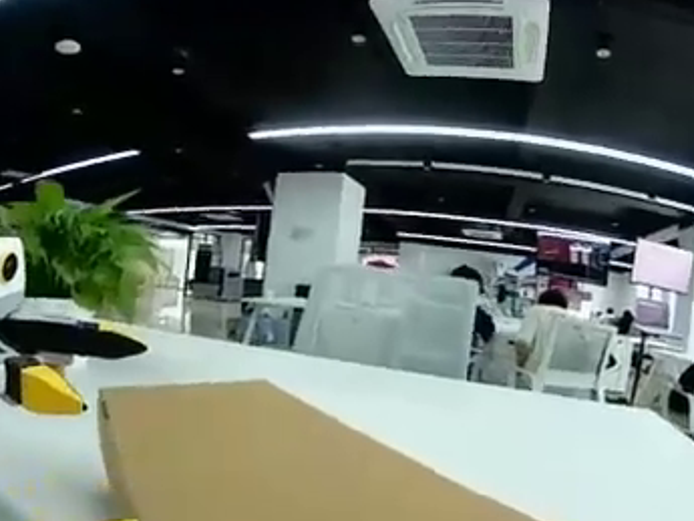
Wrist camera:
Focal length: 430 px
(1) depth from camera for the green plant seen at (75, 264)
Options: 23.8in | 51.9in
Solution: 23.8in
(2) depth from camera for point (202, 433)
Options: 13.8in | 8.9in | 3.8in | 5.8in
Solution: 8.9in
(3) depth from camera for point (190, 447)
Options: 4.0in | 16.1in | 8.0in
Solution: 8.0in
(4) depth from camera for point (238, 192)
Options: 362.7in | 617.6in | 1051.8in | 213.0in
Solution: 213.0in
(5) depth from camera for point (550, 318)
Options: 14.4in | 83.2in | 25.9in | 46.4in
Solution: 83.2in
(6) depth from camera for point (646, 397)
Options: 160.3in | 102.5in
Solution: 102.5in
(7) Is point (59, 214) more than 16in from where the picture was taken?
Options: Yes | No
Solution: Yes
